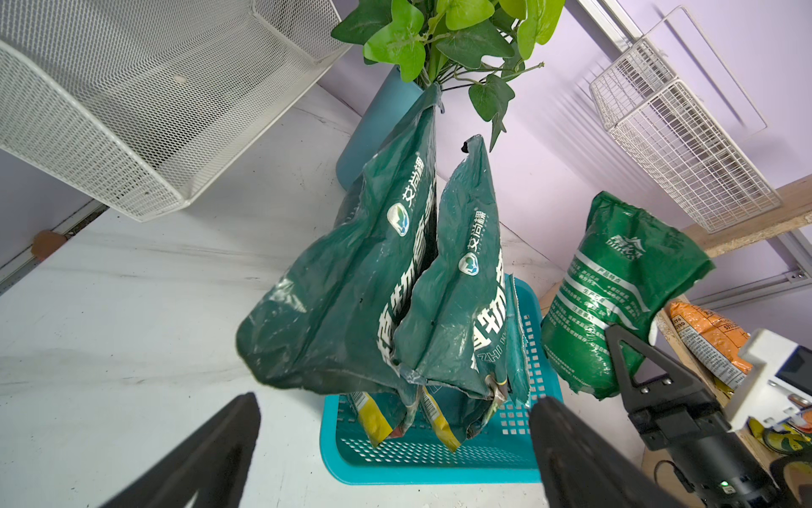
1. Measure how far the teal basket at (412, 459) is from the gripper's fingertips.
The teal basket at (412, 459) lies roughly 0.237 m from the fingertips.
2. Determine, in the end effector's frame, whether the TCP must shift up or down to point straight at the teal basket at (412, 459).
For pointing at the teal basket at (412, 459), the required vertical shift in the gripper's frame is down.
